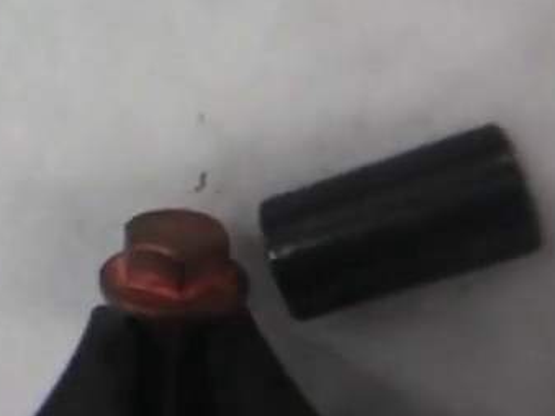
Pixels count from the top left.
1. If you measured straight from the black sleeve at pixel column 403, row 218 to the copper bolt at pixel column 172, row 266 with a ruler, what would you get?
3.1 cm
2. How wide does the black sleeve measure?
1.7 cm
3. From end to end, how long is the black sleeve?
3.4 cm
